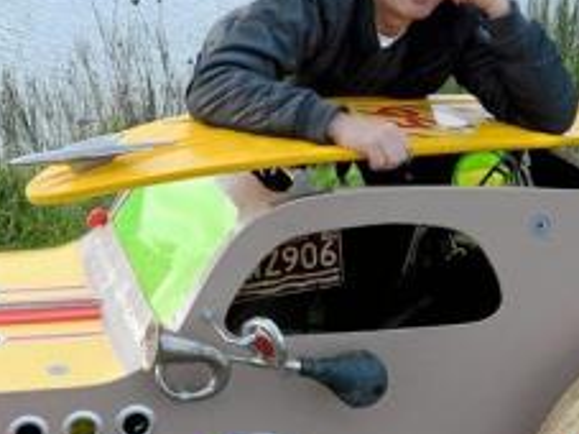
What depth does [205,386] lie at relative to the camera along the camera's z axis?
9.20 feet

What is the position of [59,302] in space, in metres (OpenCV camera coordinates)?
(-0.59, 0.22, 3.23)

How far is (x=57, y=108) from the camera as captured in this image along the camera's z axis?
769 cm

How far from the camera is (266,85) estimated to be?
3.02 m

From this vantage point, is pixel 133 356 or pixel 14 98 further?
pixel 14 98

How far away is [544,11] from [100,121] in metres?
3.59

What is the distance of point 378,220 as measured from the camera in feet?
9.68

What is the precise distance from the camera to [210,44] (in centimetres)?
326

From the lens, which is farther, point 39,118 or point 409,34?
point 39,118

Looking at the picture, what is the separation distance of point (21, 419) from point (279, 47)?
3.80ft

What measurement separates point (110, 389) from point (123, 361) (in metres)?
0.15

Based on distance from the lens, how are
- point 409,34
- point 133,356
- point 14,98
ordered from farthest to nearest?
point 14,98 > point 409,34 > point 133,356

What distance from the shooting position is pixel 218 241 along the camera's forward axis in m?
2.95

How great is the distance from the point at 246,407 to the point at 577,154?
1.38 metres

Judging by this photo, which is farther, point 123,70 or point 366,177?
point 123,70

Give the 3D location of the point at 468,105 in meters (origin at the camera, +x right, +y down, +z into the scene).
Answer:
(0.48, -0.30, 3.56)

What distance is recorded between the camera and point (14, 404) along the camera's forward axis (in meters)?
2.70

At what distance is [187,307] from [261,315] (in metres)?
0.42

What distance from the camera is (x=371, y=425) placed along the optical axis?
9.85 ft

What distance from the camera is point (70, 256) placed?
363 cm

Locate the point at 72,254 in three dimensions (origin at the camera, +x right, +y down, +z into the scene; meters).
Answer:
(-0.63, 0.11, 3.65)

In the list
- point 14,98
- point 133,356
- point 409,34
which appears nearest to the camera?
point 133,356

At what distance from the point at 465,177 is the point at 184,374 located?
4.60ft
